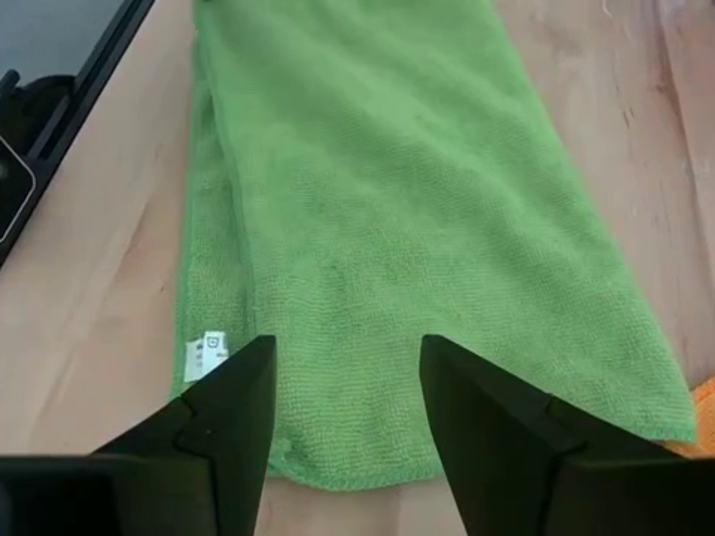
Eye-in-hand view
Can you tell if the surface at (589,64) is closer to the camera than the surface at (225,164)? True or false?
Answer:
false
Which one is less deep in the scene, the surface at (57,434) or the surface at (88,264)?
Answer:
the surface at (57,434)
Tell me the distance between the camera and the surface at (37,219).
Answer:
about 229 millimetres
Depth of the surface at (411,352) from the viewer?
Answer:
about 212 millimetres
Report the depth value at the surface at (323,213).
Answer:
about 238 millimetres
